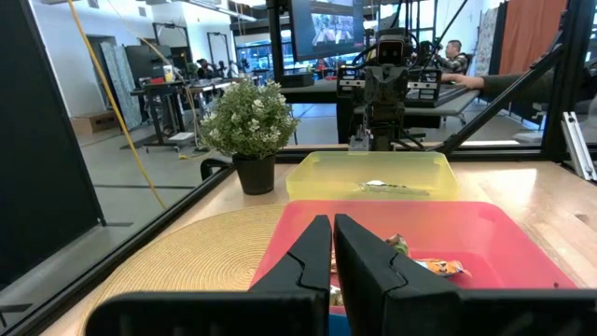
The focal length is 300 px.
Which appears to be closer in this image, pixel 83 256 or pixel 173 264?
pixel 173 264

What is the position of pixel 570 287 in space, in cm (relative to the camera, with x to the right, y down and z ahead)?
(20.9, 9.0, 23.2)

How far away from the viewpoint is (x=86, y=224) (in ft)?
7.182

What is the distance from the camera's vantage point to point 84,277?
0.378m

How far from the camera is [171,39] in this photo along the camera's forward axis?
15.142 feet

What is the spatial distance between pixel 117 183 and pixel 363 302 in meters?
3.505

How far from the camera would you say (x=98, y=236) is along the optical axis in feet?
6.867

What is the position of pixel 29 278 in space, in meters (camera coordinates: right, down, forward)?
(-1.533, 0.606, 1.688)

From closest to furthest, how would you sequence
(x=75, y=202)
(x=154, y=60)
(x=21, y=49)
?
1. (x=21, y=49)
2. (x=75, y=202)
3. (x=154, y=60)

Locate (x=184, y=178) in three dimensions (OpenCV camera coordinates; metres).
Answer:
(-1.164, 0.076, 3.004)

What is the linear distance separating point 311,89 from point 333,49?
0.829 ft

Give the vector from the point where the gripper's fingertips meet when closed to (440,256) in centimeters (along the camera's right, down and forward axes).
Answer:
(16.4, 8.7, 26.6)

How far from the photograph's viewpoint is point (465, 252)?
375 millimetres

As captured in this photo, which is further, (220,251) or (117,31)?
(117,31)

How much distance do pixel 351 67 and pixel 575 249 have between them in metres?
0.435

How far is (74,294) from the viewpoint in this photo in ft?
1.173

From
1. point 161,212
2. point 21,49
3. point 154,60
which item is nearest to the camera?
point 161,212

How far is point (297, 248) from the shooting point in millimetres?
77

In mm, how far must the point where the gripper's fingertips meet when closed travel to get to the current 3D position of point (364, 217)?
310

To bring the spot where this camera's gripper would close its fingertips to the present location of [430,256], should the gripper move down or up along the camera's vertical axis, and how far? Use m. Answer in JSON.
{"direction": "down", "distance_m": 0.088}

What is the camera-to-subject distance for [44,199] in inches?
75.51

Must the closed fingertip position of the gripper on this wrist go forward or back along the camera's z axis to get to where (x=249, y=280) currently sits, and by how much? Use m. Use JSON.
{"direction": "forward", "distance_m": 0.258}

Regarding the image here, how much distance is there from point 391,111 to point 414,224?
361 mm

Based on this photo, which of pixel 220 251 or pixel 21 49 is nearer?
pixel 220 251

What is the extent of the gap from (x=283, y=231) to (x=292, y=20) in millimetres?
938

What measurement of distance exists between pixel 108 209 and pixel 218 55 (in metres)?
3.086

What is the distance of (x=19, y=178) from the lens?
1.787m
